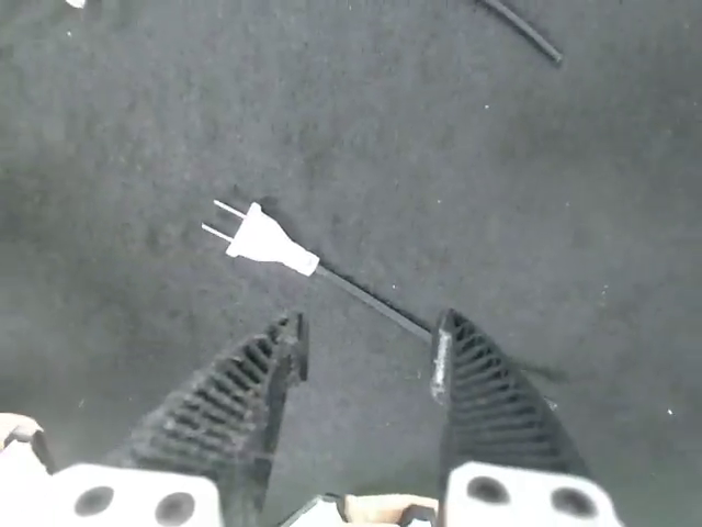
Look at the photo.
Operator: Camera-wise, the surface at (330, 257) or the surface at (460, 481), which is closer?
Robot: The surface at (460, 481)
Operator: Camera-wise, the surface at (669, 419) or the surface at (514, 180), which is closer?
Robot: The surface at (514, 180)
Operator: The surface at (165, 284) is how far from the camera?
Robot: Around 24.0 cm
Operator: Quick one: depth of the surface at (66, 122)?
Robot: Around 21.4 cm
